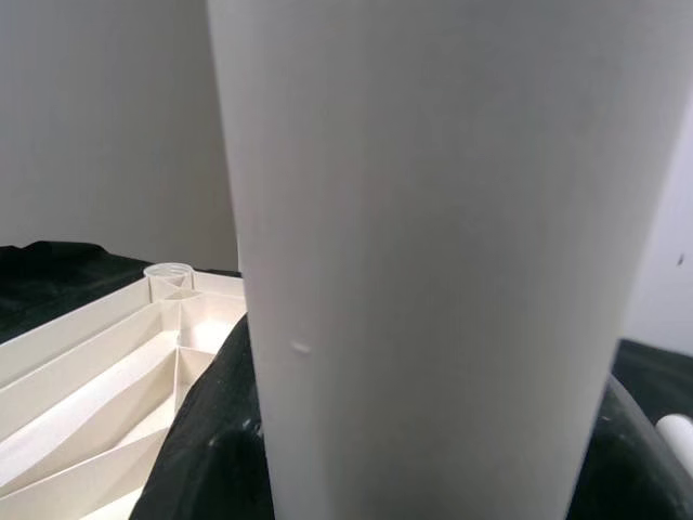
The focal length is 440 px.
How far from the surface at (292, 37) is the surface at (508, 135)?
Roughly 2.4 cm.

How far from the surface at (54, 379) is the surface at (117, 297)?
Roughly 11.7 cm.

How far from the surface at (579, 220) is the surface at (159, 293)?
Roughly 41.7 cm.

what is the distance from camera to the surface at (54, 379) minus the distance to the surface at (579, 220)
Roughly 22.5 cm.

Depth of the surface at (159, 293) from the viewer?
Roughly 41.0 cm.

How far does the surface at (663, 30) lie from the point of view of this shot?
Roughly 4.2 cm.

